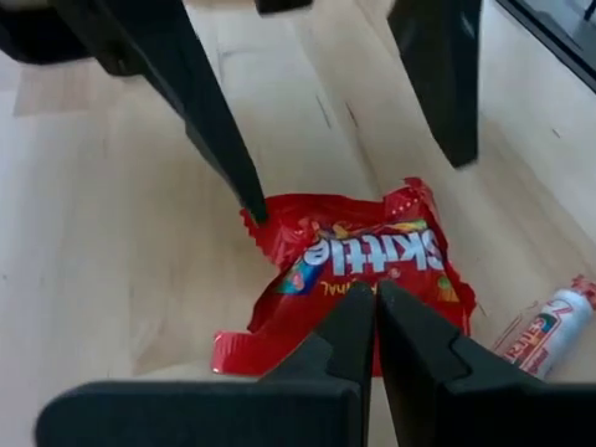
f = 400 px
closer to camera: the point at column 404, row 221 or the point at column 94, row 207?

The point at column 404, row 221.

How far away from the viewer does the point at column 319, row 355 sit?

6.5 centimeters.

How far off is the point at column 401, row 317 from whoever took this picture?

8.0 centimeters.

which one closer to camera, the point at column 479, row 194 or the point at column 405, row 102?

The point at column 479, row 194.

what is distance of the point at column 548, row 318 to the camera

11.4 centimeters.

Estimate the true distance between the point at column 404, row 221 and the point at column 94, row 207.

11.0 centimeters.

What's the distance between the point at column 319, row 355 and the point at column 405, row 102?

15.6 centimeters.

